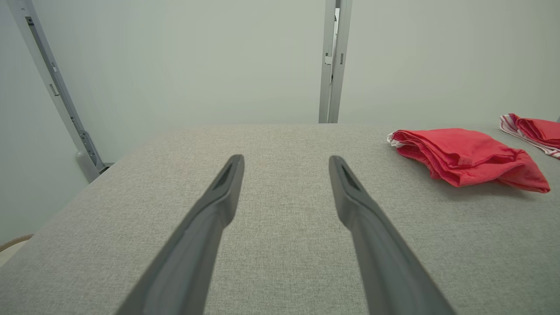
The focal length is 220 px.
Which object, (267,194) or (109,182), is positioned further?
(109,182)

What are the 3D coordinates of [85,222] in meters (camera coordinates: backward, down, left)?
(-0.273, 0.096, 0.258)

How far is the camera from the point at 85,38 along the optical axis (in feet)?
2.310

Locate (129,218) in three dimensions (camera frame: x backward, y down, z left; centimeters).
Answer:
(-27.2, 8.9, 19.5)

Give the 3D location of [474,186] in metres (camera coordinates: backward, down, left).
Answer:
(-0.295, 0.052, -0.279)

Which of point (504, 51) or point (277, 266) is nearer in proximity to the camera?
point (277, 266)

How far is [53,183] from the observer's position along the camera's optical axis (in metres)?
0.604

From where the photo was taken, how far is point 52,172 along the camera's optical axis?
1.973 ft

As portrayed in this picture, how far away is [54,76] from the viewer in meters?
0.759

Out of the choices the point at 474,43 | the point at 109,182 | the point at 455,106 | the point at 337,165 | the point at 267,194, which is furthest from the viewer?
the point at 455,106

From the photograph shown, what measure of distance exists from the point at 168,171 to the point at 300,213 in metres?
0.239

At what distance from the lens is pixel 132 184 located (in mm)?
337

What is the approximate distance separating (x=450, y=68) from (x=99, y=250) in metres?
1.043

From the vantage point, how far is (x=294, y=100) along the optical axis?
80.9 centimetres

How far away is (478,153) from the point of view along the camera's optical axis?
276mm

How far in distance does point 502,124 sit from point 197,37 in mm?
888

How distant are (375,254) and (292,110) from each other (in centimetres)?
78.6

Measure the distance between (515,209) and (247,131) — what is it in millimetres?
460

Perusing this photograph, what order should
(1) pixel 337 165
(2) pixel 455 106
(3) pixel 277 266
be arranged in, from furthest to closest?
(2) pixel 455 106 > (3) pixel 277 266 > (1) pixel 337 165

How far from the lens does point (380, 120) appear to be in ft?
2.759

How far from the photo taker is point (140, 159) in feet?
1.352

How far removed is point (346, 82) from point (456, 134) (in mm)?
505

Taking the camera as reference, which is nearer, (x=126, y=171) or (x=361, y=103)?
(x=126, y=171)
